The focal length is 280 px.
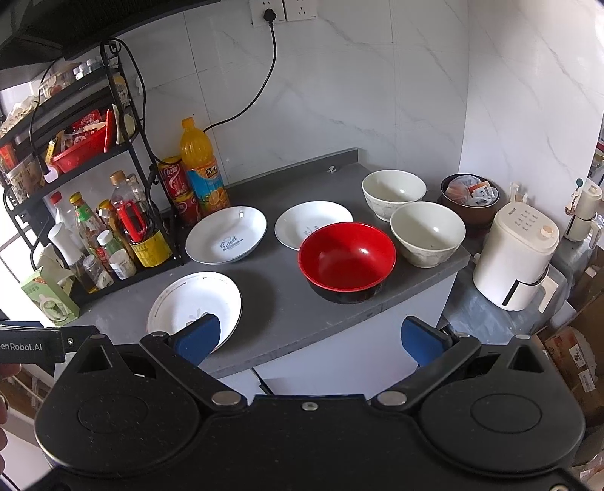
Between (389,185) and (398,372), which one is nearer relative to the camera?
(389,185)

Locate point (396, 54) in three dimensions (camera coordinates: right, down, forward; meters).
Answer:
(0.274, -0.609, 0.691)

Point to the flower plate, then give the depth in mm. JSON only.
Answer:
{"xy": [194, 302], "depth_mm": 520}

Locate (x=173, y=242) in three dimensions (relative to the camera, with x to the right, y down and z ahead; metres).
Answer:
(-0.311, -0.016, 0.587)

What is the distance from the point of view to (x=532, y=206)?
2.586 feet

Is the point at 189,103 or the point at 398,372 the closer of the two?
the point at 189,103

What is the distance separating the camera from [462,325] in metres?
0.746

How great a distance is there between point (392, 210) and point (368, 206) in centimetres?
11.5

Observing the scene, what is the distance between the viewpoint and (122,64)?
44.0 centimetres

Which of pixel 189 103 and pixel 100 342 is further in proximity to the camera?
pixel 189 103

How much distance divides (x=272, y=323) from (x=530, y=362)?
44.6 cm

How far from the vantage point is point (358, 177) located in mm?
801

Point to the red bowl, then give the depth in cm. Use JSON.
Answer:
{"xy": [346, 260], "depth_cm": 53.1}

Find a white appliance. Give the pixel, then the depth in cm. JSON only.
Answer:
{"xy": [515, 256], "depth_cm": 56.6}

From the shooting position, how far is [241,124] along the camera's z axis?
2.219 feet

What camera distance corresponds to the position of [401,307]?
1.751 ft

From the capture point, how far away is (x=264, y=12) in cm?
49.3

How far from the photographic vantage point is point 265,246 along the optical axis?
625mm

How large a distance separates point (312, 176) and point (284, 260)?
352 mm

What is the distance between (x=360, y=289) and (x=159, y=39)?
0.702 meters
